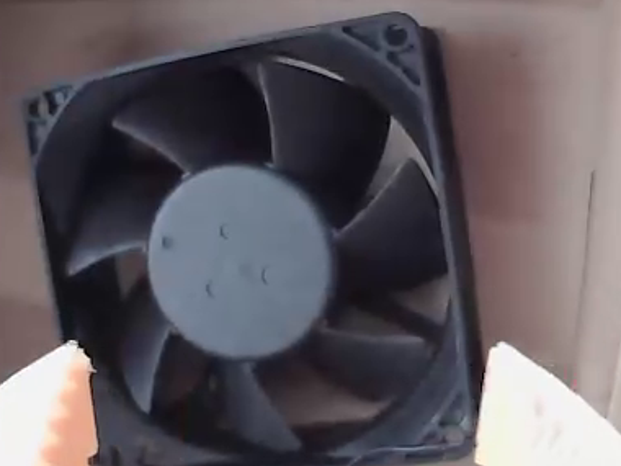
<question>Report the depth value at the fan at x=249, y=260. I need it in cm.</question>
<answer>18.7 cm</answer>
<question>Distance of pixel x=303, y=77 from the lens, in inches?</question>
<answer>7.2 in</answer>
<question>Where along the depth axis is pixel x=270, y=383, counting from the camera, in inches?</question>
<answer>7.9 in</answer>
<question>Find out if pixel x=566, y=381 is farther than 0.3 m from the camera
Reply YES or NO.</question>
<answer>NO</answer>
